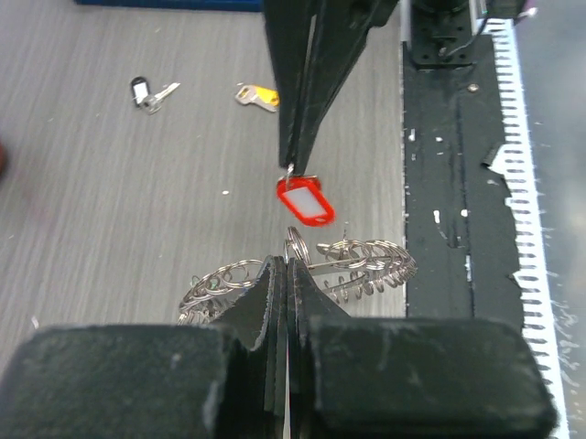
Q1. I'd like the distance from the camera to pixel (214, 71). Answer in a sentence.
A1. The estimated depth of pixel (214, 71) from the camera is 44.6 cm.

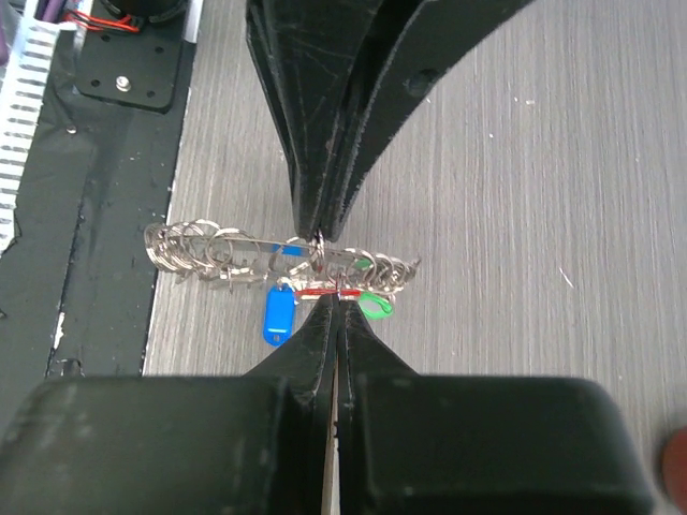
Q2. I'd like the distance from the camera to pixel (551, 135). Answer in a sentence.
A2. The estimated depth of pixel (551, 135) from the camera is 43.6 cm.

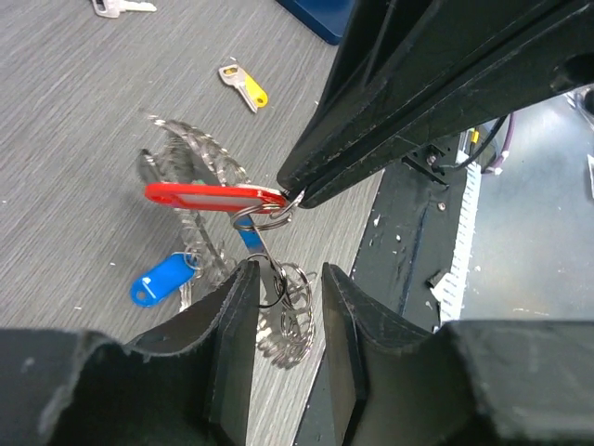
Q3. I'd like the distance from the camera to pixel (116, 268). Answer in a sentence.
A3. The estimated depth of pixel (116, 268) from the camera is 25.0 cm.

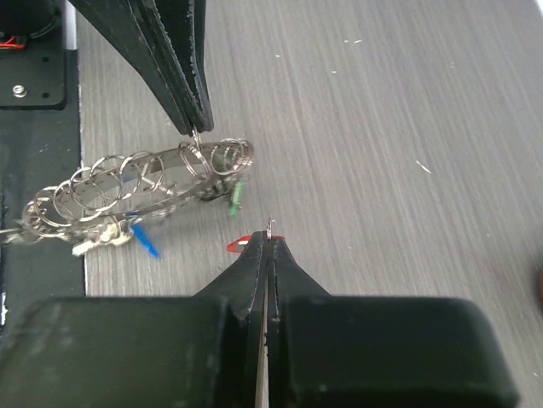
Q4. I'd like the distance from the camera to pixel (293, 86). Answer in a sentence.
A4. The estimated depth of pixel (293, 86) from the camera is 38.9 cm.

